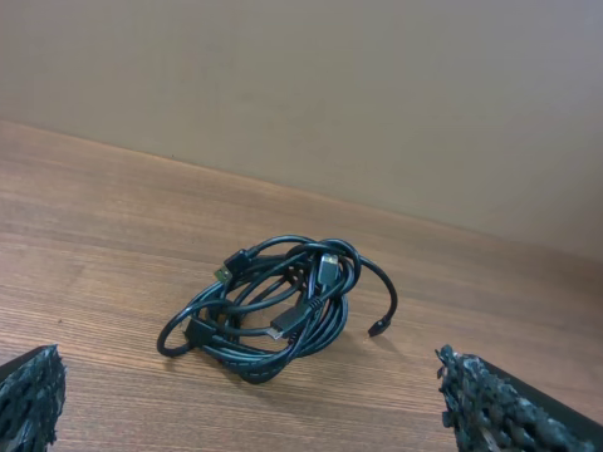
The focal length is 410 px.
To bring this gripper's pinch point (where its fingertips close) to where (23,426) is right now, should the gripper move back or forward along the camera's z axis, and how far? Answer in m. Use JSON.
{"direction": "back", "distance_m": 0.018}

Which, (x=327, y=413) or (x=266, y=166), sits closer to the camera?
(x=327, y=413)

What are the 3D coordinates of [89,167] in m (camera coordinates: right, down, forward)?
(-0.266, -0.073, 0.488)

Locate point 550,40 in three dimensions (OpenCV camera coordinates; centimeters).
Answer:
(34.1, -25.5, 59.1)

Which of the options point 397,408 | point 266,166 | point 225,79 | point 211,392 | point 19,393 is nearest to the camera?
point 19,393

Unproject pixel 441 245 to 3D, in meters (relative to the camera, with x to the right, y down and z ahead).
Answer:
(0.209, 0.029, 0.636)

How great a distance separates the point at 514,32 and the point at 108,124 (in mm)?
574

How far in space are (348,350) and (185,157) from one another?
381mm

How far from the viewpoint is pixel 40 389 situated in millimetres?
81

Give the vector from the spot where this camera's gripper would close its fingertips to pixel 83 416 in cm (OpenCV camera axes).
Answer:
(-12.2, 8.2, 13.9)

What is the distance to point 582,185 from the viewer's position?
72.1 cm

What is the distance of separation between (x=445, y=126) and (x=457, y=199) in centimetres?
13.3

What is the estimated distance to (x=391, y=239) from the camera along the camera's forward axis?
1.950 feet

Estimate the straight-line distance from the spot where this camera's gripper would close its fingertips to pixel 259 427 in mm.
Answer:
205

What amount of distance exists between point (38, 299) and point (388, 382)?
0.951ft

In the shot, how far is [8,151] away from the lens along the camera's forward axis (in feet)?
1.494

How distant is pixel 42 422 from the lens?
0.082 meters

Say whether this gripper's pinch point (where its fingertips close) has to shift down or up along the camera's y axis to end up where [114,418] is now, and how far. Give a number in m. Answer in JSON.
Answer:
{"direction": "down", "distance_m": 0.085}

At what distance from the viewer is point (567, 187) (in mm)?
720

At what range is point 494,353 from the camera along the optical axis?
43.9cm

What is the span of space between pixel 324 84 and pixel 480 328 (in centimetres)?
36.8

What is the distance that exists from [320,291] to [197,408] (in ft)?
0.381

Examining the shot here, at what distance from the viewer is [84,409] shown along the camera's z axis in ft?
0.780

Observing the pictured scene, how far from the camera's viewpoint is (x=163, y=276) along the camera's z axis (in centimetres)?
36.3

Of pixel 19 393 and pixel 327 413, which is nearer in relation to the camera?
pixel 19 393

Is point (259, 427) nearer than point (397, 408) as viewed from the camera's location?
Yes

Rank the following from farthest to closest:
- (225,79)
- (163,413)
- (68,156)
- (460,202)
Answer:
(460,202), (225,79), (68,156), (163,413)
